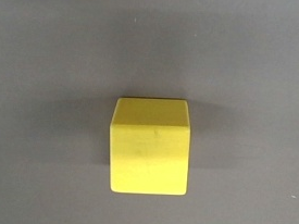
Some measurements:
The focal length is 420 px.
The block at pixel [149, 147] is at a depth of 26.0 cm.
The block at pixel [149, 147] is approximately 4.9 cm in width.
